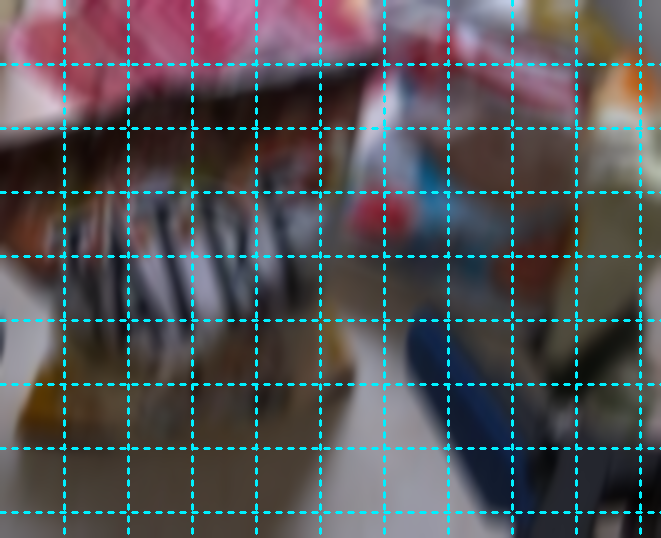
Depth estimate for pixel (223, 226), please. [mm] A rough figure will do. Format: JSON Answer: {"answer_mm": 110}
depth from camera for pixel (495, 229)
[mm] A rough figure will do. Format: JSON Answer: {"answer_mm": 180}
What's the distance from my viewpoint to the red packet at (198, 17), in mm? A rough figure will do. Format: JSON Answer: {"answer_mm": 151}
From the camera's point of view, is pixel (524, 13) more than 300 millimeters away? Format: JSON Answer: {"answer": true}
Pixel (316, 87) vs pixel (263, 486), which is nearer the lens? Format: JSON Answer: {"answer": "pixel (316, 87)"}
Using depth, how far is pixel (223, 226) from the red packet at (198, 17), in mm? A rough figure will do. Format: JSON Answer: {"answer_mm": 85}
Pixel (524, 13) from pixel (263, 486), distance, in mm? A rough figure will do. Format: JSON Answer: {"answer_mm": 607}
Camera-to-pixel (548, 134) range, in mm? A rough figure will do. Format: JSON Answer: {"answer_mm": 167}
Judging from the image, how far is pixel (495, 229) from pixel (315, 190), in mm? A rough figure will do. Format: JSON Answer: {"answer_mm": 91}
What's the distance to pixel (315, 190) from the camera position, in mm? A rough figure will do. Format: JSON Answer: {"answer_mm": 116}
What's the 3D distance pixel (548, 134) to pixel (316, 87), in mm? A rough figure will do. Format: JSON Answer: {"answer_mm": 96}
